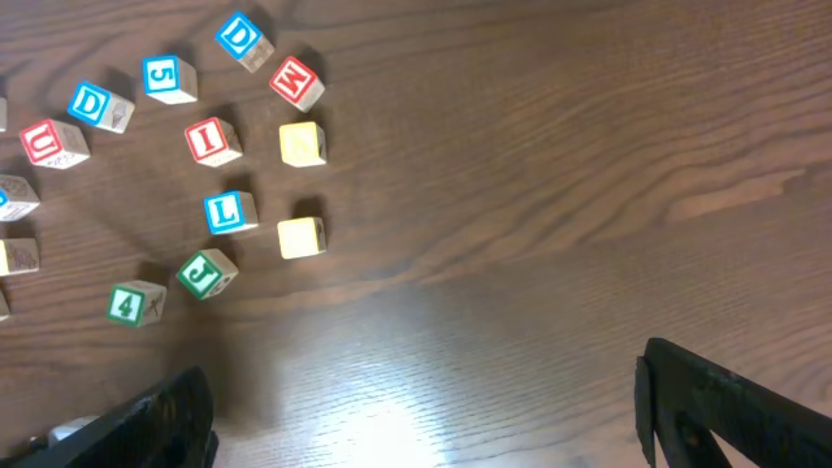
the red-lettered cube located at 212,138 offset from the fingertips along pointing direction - 27.6 centimeters
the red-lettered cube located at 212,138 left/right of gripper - left
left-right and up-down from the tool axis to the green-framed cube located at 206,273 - left: 17.3 centimeters; down: 10.6 centimeters
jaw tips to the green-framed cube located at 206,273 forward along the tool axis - 23.2 centimeters
